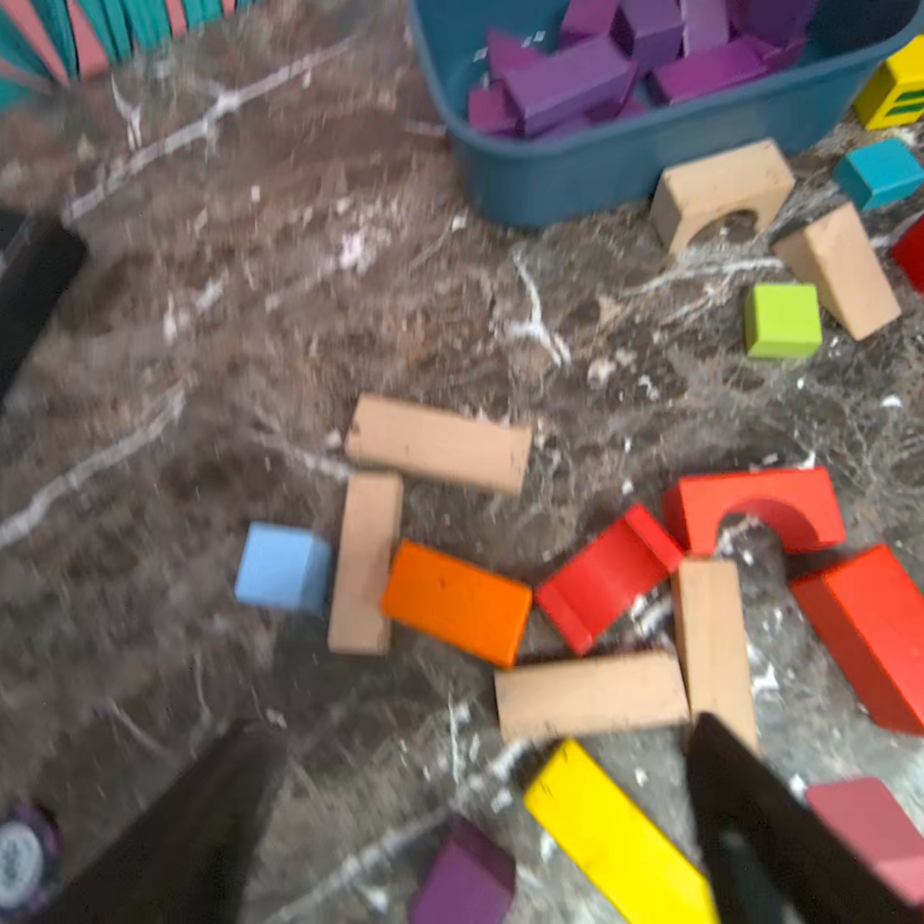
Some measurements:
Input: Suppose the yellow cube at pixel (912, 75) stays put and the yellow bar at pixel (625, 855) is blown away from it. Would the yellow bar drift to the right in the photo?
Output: No
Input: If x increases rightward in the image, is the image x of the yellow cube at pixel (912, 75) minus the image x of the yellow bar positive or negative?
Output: Positive
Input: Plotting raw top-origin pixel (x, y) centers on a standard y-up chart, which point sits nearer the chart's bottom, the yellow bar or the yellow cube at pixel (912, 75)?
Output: The yellow cube
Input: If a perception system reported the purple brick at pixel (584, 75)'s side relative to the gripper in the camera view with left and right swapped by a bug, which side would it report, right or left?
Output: Left
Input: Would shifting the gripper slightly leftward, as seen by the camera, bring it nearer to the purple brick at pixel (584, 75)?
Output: No
